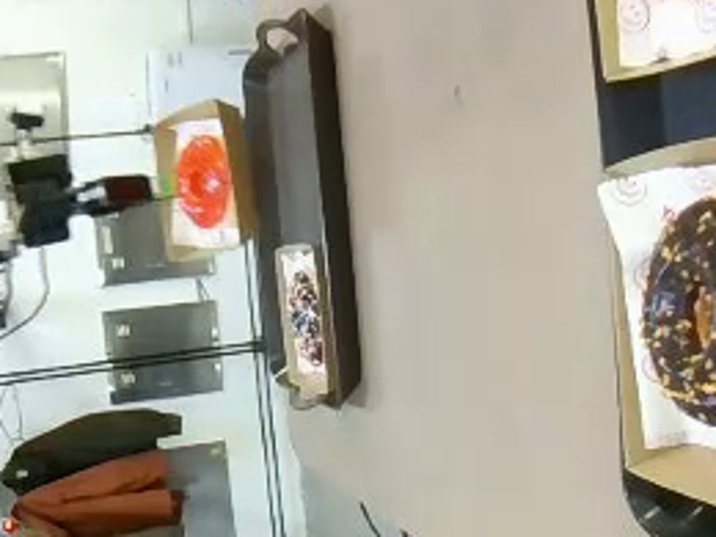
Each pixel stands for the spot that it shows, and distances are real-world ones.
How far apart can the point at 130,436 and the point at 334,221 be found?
347.0 centimetres

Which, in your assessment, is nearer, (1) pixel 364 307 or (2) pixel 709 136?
(2) pixel 709 136

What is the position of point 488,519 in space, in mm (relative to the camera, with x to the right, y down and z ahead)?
(95, 179, 700)

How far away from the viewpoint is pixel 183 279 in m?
4.37

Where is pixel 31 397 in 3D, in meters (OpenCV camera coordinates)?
(-1.420, 0.542, 4.171)

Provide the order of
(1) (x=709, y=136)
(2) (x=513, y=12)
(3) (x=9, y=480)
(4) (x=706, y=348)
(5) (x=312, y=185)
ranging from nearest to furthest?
(4) (x=706, y=348) < (1) (x=709, y=136) < (2) (x=513, y=12) < (5) (x=312, y=185) < (3) (x=9, y=480)

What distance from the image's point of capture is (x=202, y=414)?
437.7 cm

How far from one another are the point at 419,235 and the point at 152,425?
3625 millimetres

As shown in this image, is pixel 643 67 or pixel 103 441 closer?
pixel 643 67

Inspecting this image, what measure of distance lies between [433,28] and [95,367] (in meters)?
3.77

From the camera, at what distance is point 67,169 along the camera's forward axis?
968mm

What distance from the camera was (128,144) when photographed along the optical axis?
426.9 centimetres

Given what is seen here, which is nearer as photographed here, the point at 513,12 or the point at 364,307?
the point at 513,12

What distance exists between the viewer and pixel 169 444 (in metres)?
4.33

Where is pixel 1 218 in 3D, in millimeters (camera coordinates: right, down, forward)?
(-337, -52, 911)

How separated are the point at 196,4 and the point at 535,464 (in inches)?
159.15

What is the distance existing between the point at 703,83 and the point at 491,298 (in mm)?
268

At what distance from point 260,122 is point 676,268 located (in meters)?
0.83

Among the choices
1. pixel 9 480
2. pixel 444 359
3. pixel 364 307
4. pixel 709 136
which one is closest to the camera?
pixel 709 136

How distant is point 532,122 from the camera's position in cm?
59.0

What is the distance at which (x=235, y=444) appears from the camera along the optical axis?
4.41m

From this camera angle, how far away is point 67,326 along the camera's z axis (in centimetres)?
421.6

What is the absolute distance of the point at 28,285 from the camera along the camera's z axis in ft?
13.61
